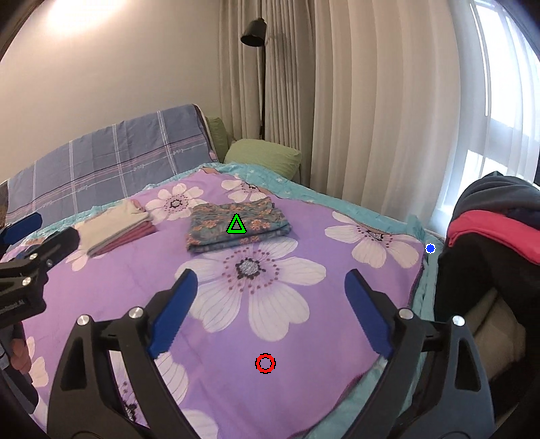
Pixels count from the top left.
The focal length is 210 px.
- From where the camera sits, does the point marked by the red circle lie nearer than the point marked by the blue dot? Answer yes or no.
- Yes
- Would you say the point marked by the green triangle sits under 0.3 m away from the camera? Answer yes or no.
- No
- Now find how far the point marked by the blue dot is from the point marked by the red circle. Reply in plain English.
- The point marked by the blue dot lies at a distance from the point marked by the red circle of about 0.417 m.
